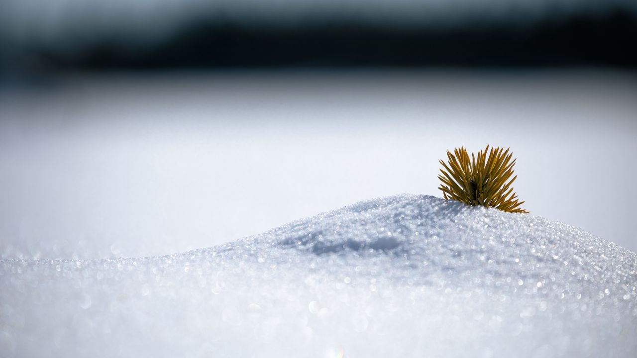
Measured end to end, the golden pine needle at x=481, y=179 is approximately 65 mm.
